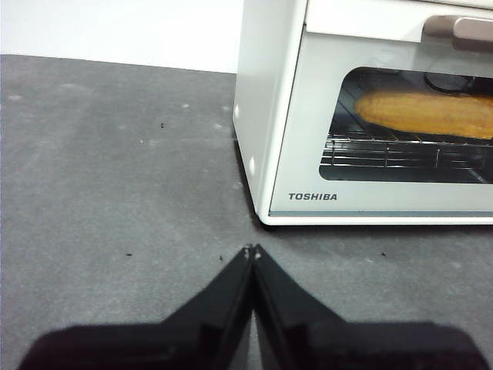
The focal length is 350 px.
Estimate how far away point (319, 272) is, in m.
0.284
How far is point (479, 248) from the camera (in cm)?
33.4
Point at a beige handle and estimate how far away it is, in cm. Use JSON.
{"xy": [470, 32], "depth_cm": 19.0}
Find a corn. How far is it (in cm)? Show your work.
Pixel: (411, 112)
Edge pixels: (422, 132), (425, 93)
Size in the image = sqrt((425 - 422)^2 + (132 - 93)^2) = 39 px
Real size: about 3.0 cm
Depth = focal length * real size / size in the image = 350 * 3.0 / 39 = 26.9 cm
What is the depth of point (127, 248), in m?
0.281
